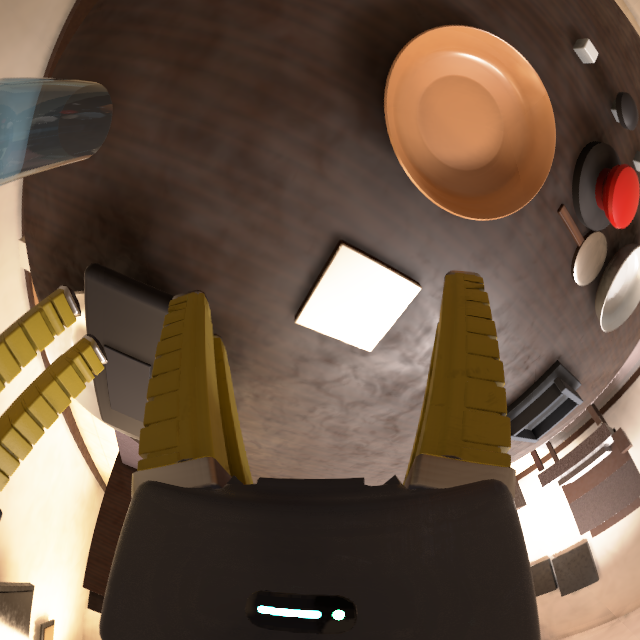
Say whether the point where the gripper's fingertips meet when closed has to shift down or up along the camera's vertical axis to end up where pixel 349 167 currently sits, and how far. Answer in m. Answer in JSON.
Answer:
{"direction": "up", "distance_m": 0.113}

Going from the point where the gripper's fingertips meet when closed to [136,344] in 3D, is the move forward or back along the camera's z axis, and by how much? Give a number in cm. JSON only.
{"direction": "forward", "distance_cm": 4.6}

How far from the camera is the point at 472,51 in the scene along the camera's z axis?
0.12 m

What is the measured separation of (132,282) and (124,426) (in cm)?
21.9

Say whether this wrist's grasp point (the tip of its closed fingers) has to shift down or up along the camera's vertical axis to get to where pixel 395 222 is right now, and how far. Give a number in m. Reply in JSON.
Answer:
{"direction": "up", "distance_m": 0.078}

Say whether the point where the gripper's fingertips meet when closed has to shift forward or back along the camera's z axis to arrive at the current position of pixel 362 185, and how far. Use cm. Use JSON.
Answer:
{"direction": "forward", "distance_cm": 5.2}

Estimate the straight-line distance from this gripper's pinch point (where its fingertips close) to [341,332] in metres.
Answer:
0.13

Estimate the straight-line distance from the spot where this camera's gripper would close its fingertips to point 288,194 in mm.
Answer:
112

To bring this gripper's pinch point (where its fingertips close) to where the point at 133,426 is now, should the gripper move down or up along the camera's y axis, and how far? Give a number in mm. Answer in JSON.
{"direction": "down", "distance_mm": 134}

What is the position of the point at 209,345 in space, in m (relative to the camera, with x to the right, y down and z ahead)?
(-0.046, 0.011, 0.108)

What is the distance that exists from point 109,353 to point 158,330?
0.220 ft

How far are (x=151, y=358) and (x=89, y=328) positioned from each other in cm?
6.6

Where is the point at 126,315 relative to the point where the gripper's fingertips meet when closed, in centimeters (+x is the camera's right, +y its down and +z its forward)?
(-15.1, 0.0, 3.0)

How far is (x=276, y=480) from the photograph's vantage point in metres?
0.06

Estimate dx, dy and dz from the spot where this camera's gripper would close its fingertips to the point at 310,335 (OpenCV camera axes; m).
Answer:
(-0.013, 0.020, 0.138)

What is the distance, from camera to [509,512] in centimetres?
3.6

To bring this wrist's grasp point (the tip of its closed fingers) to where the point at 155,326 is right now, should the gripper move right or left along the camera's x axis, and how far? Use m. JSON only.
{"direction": "left", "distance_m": 0.127}

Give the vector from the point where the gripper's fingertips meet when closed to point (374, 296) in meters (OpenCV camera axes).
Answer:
(0.047, -0.018, 0.102)

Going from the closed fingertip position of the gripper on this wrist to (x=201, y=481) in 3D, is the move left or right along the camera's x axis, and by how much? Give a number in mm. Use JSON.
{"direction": "left", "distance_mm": 30}

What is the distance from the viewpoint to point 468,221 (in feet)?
0.71
